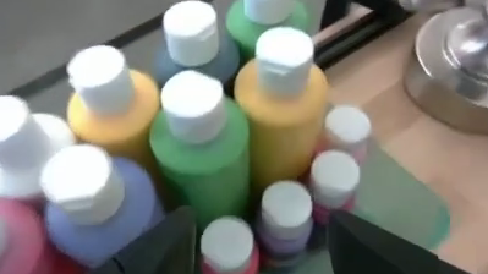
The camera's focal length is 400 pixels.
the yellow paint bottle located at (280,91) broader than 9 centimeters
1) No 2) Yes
1
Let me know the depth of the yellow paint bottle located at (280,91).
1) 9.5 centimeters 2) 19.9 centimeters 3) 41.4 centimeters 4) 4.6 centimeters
2
